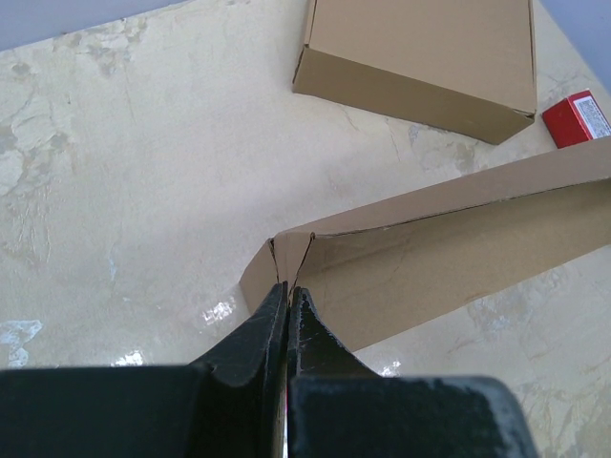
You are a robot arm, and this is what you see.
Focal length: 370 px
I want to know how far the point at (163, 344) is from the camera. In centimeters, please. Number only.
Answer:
31.3
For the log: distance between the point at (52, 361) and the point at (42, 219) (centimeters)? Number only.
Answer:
11.8
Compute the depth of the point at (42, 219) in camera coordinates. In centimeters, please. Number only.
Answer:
31.6
